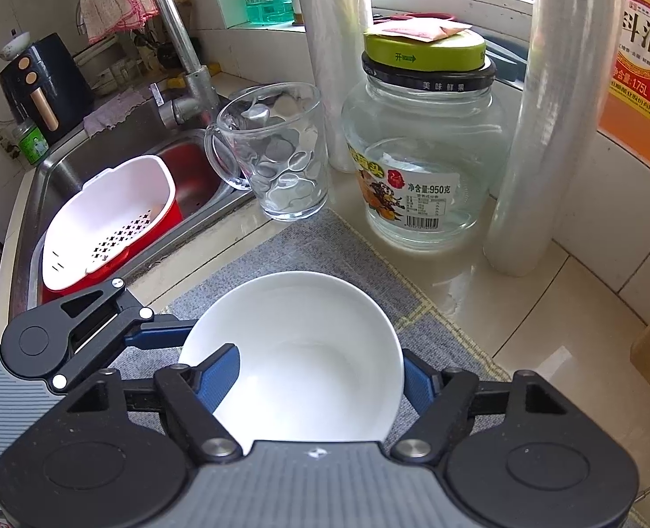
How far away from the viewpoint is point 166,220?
12.18 inches

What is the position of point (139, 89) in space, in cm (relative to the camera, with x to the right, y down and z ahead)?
(-45.6, -44.0, 64.4)

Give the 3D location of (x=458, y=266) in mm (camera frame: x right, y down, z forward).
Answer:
(96, 1, 225)

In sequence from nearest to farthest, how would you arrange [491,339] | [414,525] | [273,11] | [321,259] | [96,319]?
[414,525], [96,319], [491,339], [321,259], [273,11]

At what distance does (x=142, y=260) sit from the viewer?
264 mm

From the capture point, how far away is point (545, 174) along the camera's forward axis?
0.15m

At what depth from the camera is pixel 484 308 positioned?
0.20 meters

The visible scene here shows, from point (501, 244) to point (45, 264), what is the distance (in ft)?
1.54

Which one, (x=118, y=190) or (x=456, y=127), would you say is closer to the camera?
(x=456, y=127)

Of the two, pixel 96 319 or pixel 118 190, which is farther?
pixel 118 190

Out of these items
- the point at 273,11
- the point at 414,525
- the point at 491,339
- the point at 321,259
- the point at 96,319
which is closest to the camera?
the point at 414,525

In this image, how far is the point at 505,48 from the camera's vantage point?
21.0 centimetres

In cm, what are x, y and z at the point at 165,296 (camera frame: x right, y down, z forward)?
(-12.8, 2.6, 24.4)

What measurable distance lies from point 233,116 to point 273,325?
16.6 centimetres

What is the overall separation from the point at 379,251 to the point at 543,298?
12.9 cm

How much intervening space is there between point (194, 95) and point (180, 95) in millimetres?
30

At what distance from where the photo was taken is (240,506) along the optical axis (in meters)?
0.04

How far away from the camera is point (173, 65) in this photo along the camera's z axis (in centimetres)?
58.5

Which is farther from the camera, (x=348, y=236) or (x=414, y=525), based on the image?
(x=348, y=236)

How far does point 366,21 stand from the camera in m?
0.20

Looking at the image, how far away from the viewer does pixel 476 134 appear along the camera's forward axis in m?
0.16

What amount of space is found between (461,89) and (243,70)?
0.50 metres

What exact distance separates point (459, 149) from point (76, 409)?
20.2 cm
